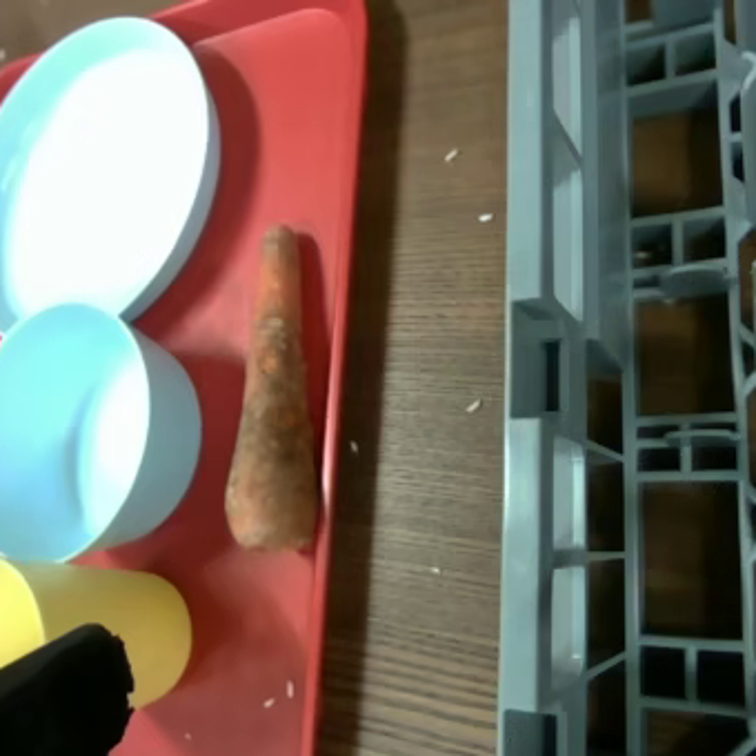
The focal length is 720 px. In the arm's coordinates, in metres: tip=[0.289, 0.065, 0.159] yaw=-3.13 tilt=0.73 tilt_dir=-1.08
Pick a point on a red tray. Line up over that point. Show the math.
Red tray: at (347, 134)
Where the gripper would land: (632, 597)
Gap right in the picture ≈ -0.115 m
Gap up in the picture ≈ 0.193 m
Picture right, in the arm's axes = (cos(yaw), sin(yaw)) = (cos(-3.13), sin(-3.13)) = (-1.000, -0.012)
Picture up, in the arm's axes = (-sin(yaw), cos(yaw)) = (0.012, -1.000)
Move = gap right * picture right + gap up * picture up = -0.115 * (-1.000, -0.012) + 0.193 * (0.012, -1.000) = (0.117, -0.192) m
Target = tip + move = (0.289, 0.065) + (0.117, -0.192) = (0.406, -0.127) m
Length of the move = sqrt(0.117^2 + (-0.192)^2) = 0.225 m
Lined up to begin with (within 0.02 m)? 0.225 >= 0.02, so no
